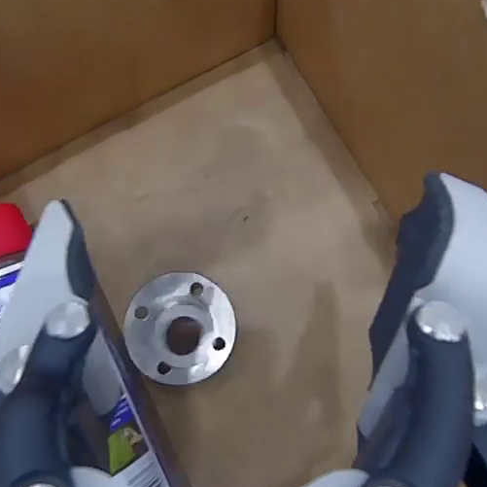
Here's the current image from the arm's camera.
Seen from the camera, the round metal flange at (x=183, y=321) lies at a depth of 24.2 cm.
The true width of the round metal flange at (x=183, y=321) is 6.0 cm.
